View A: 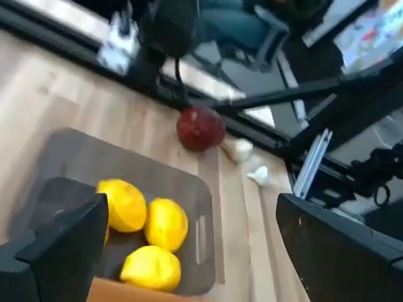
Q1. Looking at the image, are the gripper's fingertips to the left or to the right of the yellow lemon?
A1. right

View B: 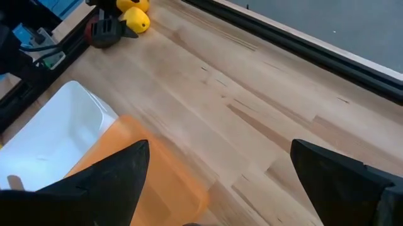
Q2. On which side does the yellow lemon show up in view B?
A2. left

